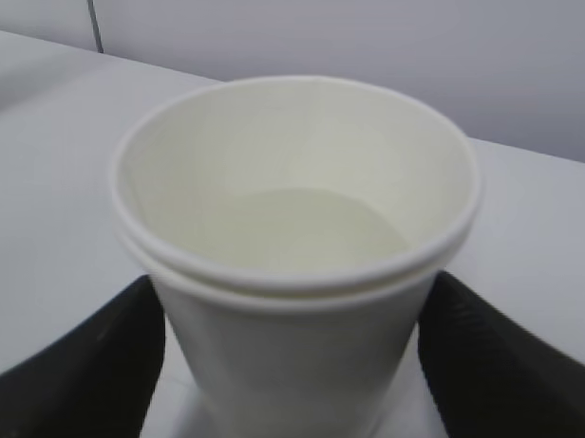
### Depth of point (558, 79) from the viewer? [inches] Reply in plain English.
The estimated depth of point (558, 79) from the camera is 10.5 in.

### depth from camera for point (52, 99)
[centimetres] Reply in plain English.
In camera coordinates, point (52, 99) has a depth of 32.2 cm.

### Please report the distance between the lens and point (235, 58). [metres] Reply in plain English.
From the viewpoint of this photo, point (235, 58) is 0.352 m away.

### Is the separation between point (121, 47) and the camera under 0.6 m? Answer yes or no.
Yes

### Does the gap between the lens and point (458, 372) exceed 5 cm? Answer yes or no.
Yes

